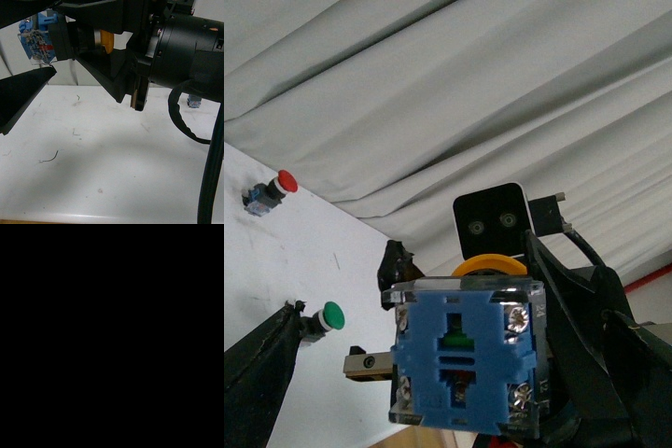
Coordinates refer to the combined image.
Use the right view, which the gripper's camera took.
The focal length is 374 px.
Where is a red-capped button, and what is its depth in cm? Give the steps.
Pixel: (284, 182)
Opposite edges: (278, 173), (296, 191)
Apparent size = √((296 − 278)² + (191 − 173)²) = 25 px
True size ≈ 3.5 cm
Depth = focal length × true size ÷ apparent size = 374 × 3.5 ÷ 25 = 52.4 cm
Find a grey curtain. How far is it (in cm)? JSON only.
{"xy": [507, 84], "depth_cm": 64.4}
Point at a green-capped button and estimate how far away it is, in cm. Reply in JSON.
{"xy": [332, 315], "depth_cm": 46.2}
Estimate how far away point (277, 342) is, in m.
0.09
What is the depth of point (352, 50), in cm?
48.8
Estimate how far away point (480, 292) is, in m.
0.09
